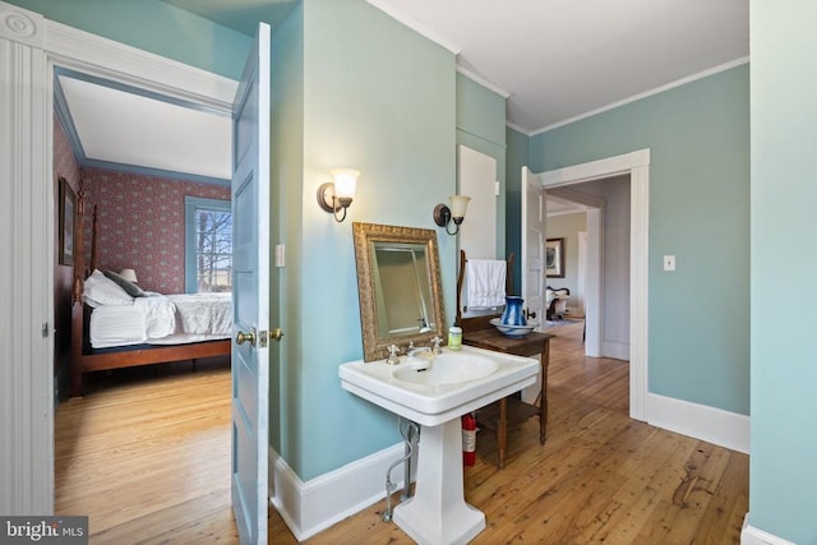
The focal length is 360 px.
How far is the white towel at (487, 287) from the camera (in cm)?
247.9
